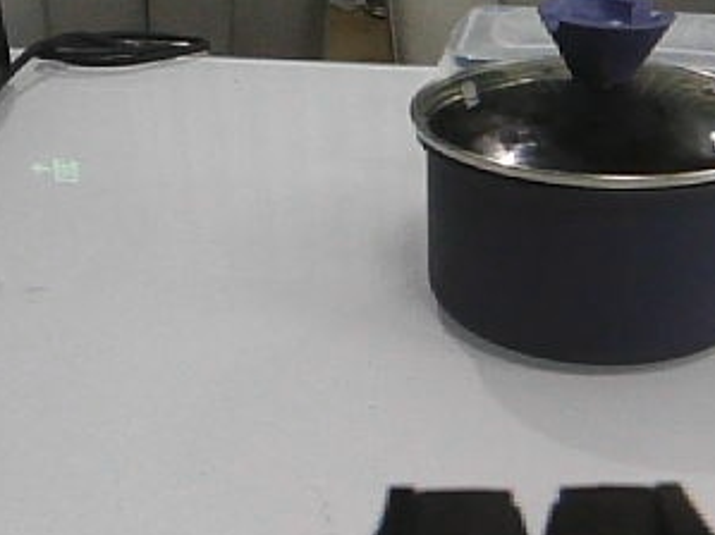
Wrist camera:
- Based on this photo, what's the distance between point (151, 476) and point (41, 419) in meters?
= 0.063
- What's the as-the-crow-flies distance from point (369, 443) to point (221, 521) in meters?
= 0.067
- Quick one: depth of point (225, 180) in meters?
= 0.703
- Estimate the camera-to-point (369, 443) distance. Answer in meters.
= 0.455
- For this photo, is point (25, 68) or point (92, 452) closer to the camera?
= point (92, 452)
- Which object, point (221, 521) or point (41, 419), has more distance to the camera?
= point (41, 419)
